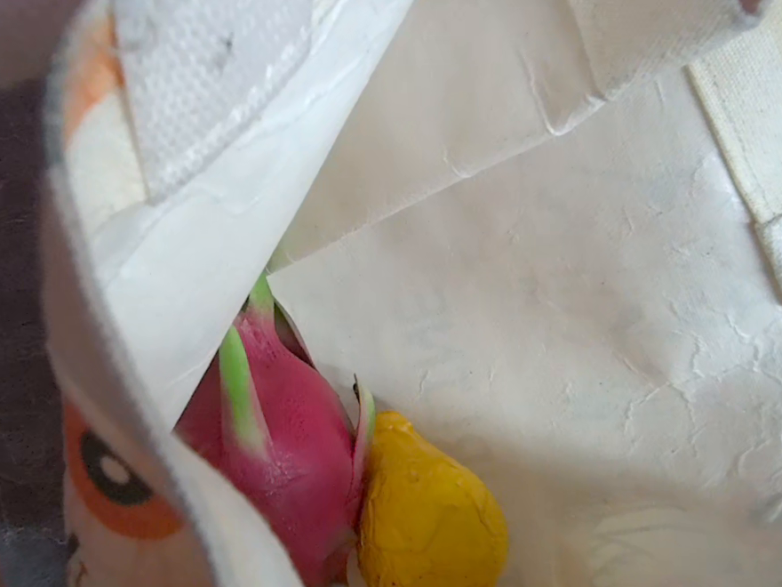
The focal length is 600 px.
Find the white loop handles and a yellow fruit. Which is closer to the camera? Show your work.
White loop handles: at (218, 28), depth ≈ 6.9 cm
Yellow fruit: at (429, 536), depth ≈ 24.6 cm
Comparison: 6.9 < 24.6
Closer to the camera: white loop handles
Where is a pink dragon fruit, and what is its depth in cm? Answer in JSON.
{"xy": [278, 463], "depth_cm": 22.9}
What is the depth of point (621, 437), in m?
0.265
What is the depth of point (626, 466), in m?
0.265
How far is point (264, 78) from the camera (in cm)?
7.7
